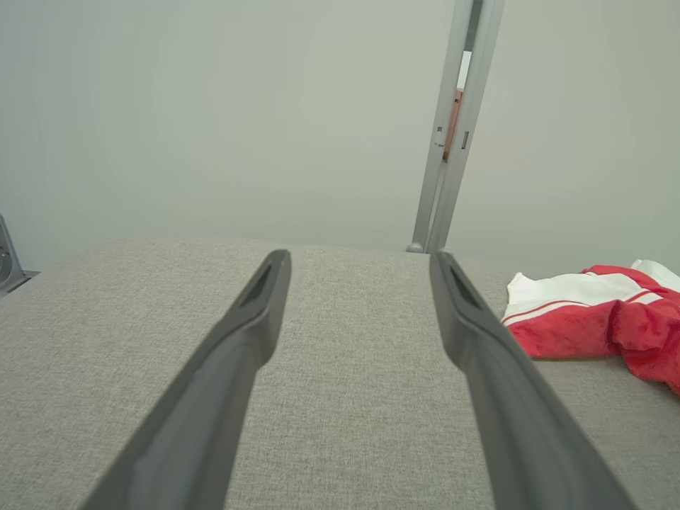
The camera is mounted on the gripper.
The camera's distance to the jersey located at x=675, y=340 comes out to 10.7 inches.
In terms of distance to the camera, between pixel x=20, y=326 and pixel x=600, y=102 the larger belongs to pixel x=600, y=102.
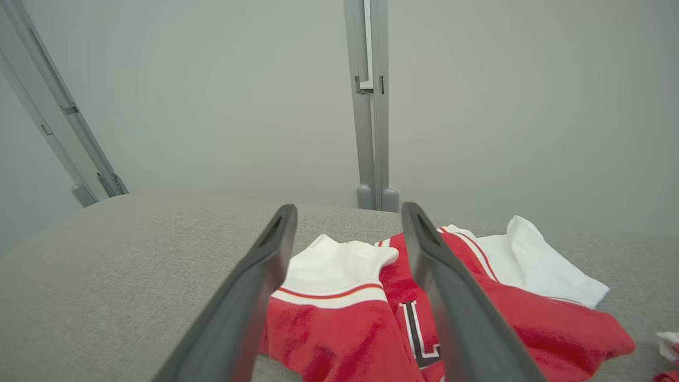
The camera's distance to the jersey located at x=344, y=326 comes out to 6.6 inches.
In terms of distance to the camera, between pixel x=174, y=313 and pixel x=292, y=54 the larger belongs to pixel x=292, y=54.
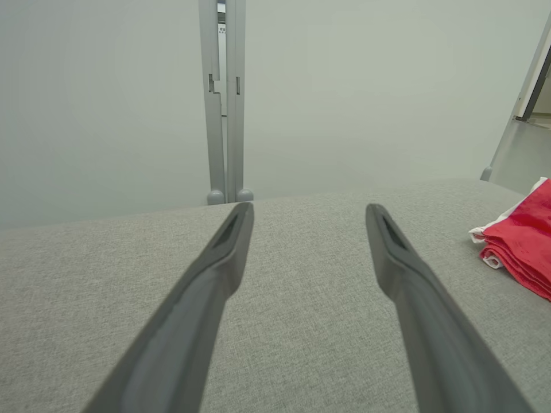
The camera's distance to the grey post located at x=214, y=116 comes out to 24.0 inches.
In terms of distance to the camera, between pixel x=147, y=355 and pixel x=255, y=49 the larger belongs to pixel x=255, y=49.
